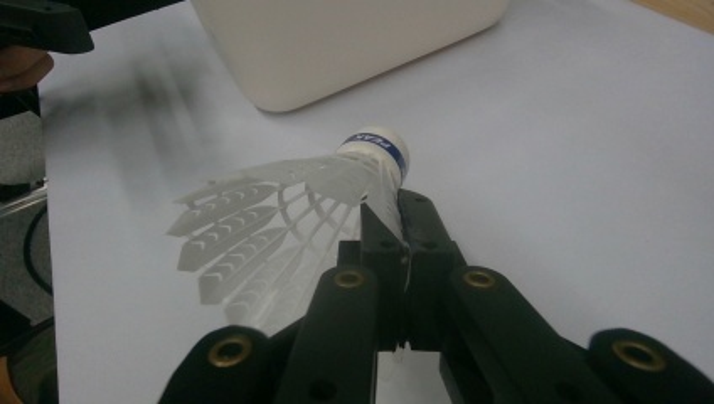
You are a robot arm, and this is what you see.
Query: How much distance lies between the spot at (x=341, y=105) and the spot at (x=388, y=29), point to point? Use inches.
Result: Just about 2.5 inches.
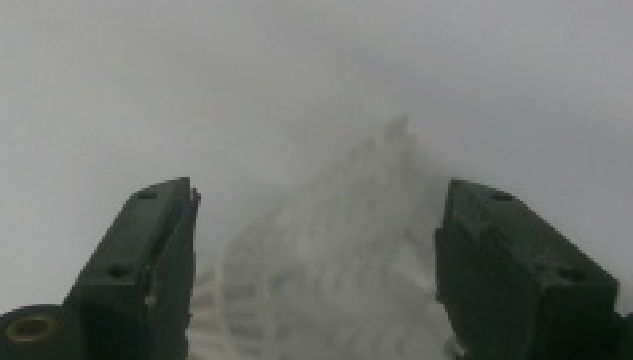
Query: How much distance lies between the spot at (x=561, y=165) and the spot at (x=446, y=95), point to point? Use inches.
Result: Just about 1.4 inches.
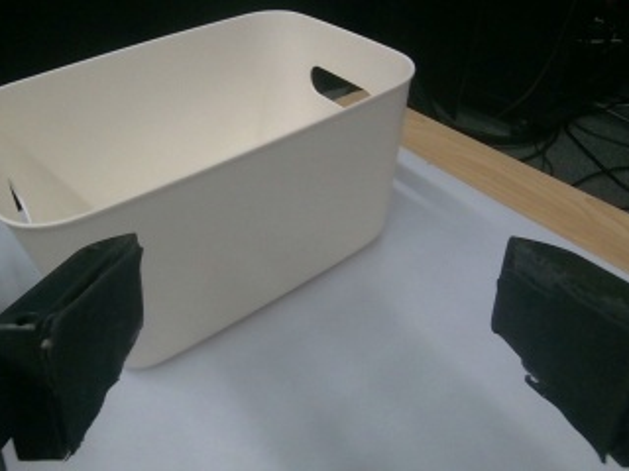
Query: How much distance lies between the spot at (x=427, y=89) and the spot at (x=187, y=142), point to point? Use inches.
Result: Just about 51.7 inches.
